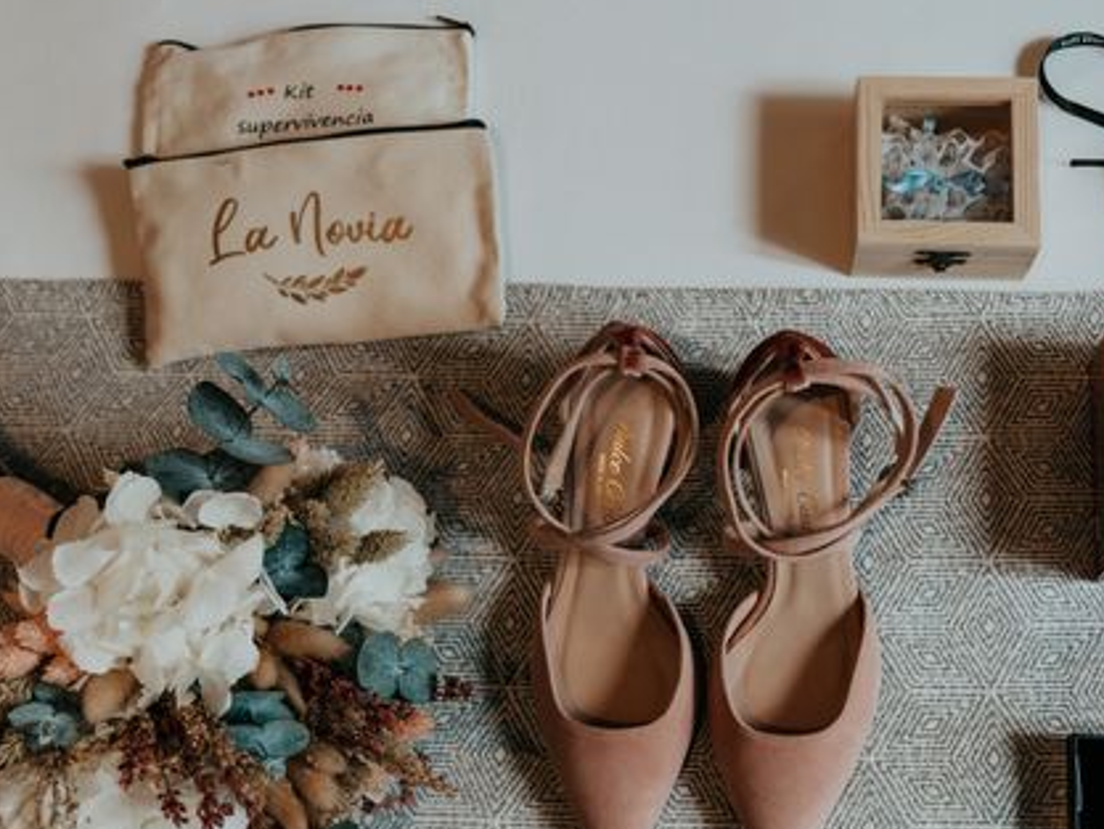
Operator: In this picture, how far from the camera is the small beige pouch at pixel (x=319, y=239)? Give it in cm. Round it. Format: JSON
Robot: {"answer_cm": 70}
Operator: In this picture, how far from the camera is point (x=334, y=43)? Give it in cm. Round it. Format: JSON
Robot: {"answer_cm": 73}
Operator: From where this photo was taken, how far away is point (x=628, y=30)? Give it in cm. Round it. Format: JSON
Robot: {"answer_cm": 74}
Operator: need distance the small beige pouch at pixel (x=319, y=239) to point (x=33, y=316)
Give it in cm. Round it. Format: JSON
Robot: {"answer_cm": 15}
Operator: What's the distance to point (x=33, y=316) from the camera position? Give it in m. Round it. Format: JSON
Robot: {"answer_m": 0.72}
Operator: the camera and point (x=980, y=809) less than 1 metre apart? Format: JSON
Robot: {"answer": true}
